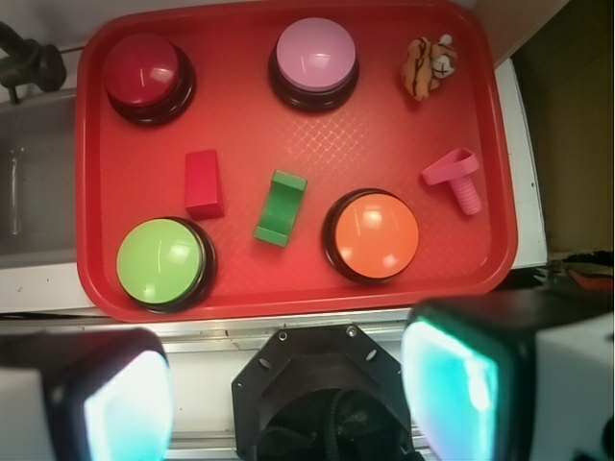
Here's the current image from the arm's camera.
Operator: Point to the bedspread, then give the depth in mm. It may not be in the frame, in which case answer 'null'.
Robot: null
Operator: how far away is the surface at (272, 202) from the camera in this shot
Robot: The distance between the lens and the surface at (272, 202) is 288 mm.
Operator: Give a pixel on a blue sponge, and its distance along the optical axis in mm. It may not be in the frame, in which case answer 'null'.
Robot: null
